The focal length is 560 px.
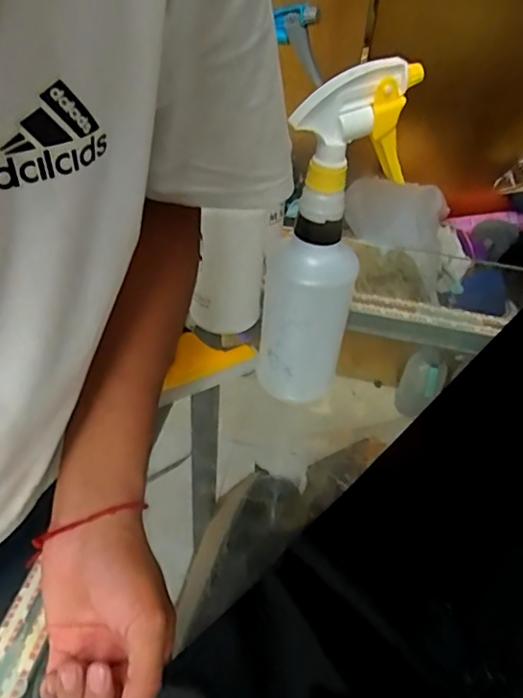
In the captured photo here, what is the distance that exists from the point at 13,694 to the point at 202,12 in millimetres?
434

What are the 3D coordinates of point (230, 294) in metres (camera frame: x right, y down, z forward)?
(-0.036, -0.062, 0.643)

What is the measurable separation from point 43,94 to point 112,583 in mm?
278

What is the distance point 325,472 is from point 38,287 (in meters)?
0.815

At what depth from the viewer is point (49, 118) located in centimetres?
22.7

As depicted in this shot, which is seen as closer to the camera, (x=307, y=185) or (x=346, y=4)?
(x=307, y=185)

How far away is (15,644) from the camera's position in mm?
402

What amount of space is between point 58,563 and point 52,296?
0.189 meters

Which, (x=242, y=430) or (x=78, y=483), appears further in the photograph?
(x=242, y=430)

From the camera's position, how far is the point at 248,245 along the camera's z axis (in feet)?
1.991

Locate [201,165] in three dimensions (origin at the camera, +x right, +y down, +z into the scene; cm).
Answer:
(-3.8, -11.6, 35.5)

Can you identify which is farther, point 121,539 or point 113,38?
point 121,539

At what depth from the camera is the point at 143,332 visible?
406 mm

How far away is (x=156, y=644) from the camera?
33.9 centimetres

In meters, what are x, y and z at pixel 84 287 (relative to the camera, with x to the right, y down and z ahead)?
(-0.092, -0.032, 0.291)

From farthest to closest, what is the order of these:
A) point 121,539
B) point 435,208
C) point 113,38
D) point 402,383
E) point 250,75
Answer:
point 435,208, point 402,383, point 121,539, point 250,75, point 113,38

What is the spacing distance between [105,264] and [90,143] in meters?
0.069

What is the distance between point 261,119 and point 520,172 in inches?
74.82

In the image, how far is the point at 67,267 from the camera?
27.6cm

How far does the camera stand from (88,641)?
0.377 metres

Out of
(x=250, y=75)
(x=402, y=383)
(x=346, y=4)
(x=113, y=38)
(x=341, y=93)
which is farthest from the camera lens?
(x=402, y=383)

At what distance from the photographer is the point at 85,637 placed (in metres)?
0.378

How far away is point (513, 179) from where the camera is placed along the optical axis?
196.7cm
